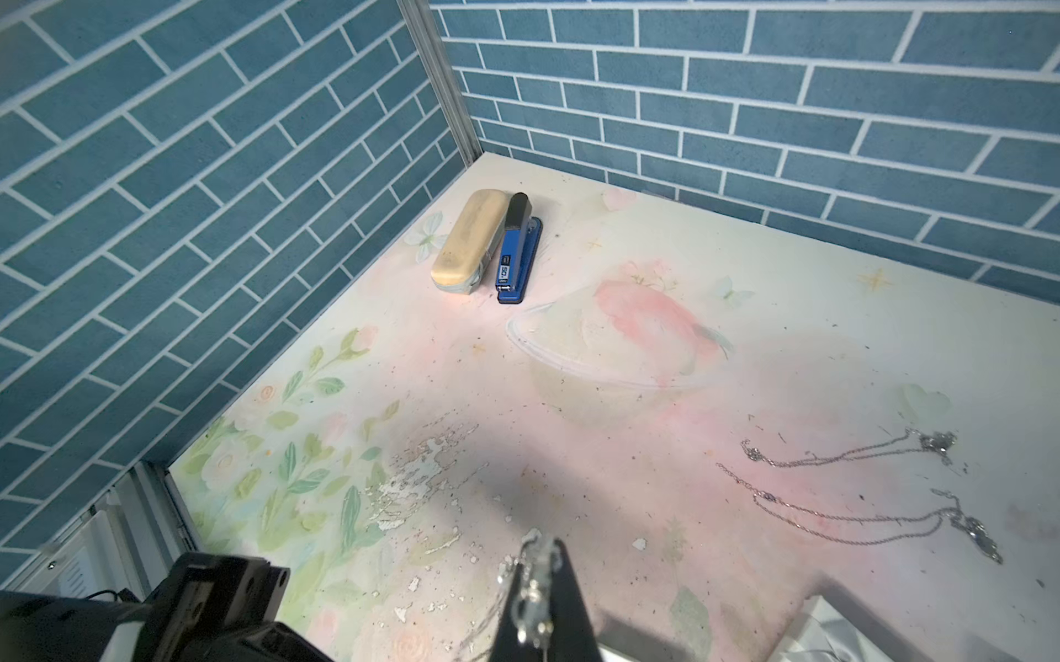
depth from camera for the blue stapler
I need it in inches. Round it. Roughly 21 inches.
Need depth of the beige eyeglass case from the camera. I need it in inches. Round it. Roughly 21 inches.
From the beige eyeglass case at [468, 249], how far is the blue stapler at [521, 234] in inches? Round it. Roughly 3 inches.
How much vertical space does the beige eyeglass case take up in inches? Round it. Roughly 2 inches.
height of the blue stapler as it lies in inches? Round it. Roughly 2 inches.
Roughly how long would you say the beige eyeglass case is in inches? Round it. Roughly 7 inches.
